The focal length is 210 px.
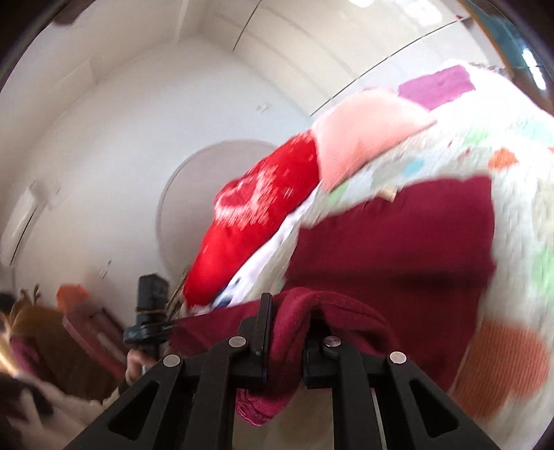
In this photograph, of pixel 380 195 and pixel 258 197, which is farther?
pixel 258 197

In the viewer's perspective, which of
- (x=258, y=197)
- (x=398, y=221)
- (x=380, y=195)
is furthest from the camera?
(x=258, y=197)

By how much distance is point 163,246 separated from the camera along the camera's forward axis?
5.015ft

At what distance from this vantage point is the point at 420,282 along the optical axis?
7.40 inches

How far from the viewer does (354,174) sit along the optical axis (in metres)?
0.56

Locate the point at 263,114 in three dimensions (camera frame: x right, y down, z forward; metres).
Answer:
(-0.156, -1.344, 1.911)

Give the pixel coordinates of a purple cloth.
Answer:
[436, 85]

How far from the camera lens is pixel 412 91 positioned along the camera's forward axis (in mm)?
528

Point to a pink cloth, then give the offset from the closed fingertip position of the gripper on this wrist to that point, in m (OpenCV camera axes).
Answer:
(367, 138), offset (0.239, -0.322, 0.361)

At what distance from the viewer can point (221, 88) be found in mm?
1715

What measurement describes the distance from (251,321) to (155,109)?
86.15 inches

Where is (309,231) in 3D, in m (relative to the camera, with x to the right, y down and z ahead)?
(0.067, -0.030, 0.455)

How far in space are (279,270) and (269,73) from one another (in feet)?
7.86

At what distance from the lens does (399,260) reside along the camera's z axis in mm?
228

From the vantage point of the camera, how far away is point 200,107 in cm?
163.4

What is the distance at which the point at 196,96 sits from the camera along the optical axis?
5.275 feet

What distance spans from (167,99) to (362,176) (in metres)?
2.01

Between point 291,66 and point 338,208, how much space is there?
2.11 m
